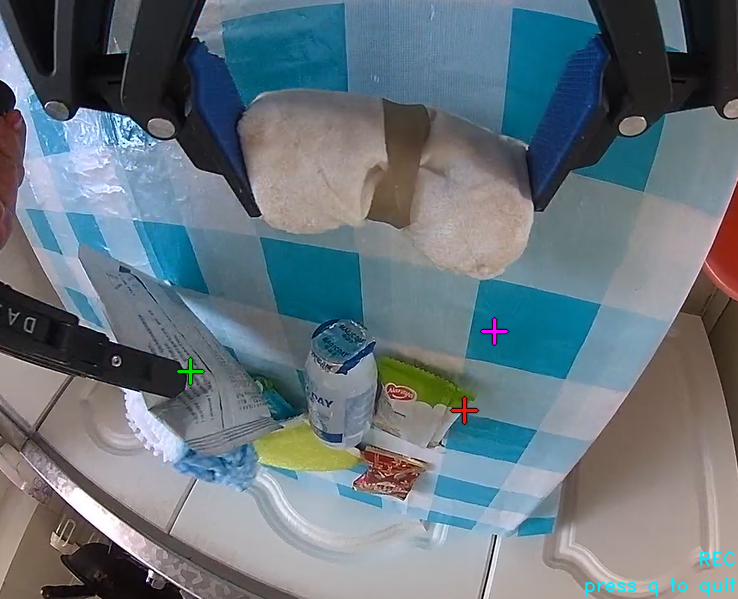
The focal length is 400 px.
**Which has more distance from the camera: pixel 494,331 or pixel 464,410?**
pixel 464,410

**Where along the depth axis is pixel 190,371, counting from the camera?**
around 19.9cm

